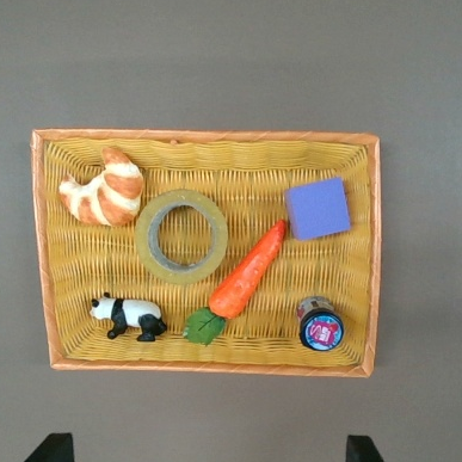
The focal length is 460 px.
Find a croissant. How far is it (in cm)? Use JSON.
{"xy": [103, 188], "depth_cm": 54.6}
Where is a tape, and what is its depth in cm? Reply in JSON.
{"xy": [182, 235], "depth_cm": 60.0}
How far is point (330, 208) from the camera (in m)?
0.53
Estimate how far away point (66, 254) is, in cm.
58.1
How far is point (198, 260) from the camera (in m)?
0.60
